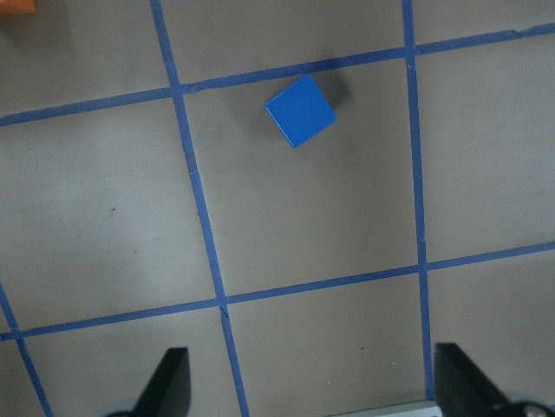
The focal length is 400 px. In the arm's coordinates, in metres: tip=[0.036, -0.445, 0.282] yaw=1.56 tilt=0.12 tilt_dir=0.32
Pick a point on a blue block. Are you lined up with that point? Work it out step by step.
Blue block: pixel (301, 112)
Where the gripper would land: (280, 203)
Offset right in the image ≈ 0.019 m
Offset up in the image ≈ 0.096 m
Image right, in the arm's axes = (cos(yaw), sin(yaw)) = (cos(1.56), sin(1.56)) = (0.011, 1.000)
Image up, in the arm's axes = (-sin(yaw), cos(yaw)) = (-1.000, 0.011)
Move = offset right * image right + offset up * image up = 0.019 * (0.011, 1.000) + 0.096 * (-1.000, 0.011) = (-0.096, 0.020) m
Target = tip + move = (0.036, -0.445) + (-0.096, 0.020) = (-0.060, -0.425) m
Distance to move = sqrt((-0.096)^2 + 0.020^2) = 0.098 m
Lined up (within 0.02 m)? 0.098 >= 0.02, so no
